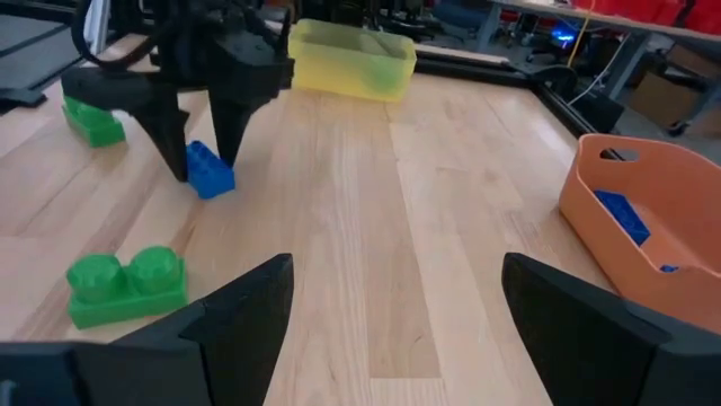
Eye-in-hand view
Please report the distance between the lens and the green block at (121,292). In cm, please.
The green block at (121,292) sits about 22.1 cm away.
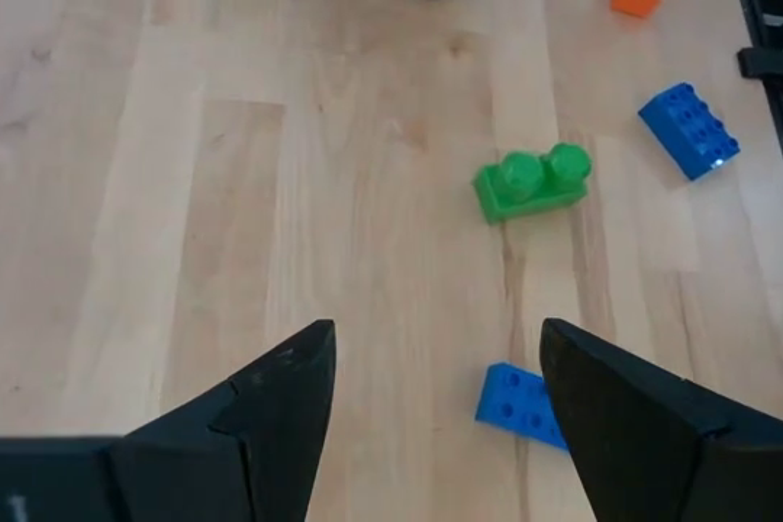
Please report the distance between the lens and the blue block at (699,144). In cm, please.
The blue block at (699,144) sits about 31.9 cm away.
